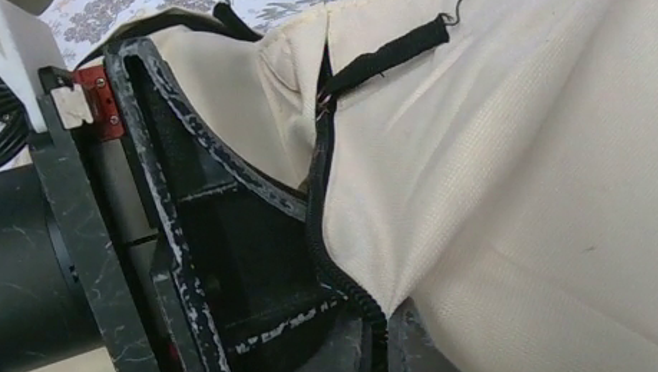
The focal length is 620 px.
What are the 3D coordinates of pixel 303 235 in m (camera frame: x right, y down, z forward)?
(-0.007, 0.013, 0.165)

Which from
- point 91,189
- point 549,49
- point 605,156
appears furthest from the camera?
point 605,156

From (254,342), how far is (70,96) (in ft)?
0.235

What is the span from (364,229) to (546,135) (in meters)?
0.071

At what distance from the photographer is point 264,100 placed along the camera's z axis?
0.239m

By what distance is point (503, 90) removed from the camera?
164 mm

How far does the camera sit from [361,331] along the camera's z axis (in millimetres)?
116

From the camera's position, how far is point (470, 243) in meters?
0.179

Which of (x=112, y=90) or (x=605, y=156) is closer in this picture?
(x=112, y=90)

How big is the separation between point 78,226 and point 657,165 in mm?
169

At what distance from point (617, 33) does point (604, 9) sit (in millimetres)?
13

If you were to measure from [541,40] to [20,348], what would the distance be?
0.529 feet

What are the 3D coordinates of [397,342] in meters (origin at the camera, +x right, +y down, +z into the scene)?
(0.012, 0.028, 0.109)

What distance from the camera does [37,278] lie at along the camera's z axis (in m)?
0.159

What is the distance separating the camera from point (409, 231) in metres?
0.153

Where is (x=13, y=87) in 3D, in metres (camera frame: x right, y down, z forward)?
(-0.072, -0.022, 0.150)

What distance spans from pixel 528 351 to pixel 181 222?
0.340ft

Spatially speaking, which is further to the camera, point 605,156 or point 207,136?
point 605,156

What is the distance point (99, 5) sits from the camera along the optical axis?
0.580 meters

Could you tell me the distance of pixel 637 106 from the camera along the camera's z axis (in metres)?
0.193

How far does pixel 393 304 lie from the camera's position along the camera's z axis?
0.139m

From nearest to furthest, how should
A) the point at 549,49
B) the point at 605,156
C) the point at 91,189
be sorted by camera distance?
the point at 91,189 → the point at 549,49 → the point at 605,156

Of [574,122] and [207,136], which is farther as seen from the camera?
[574,122]
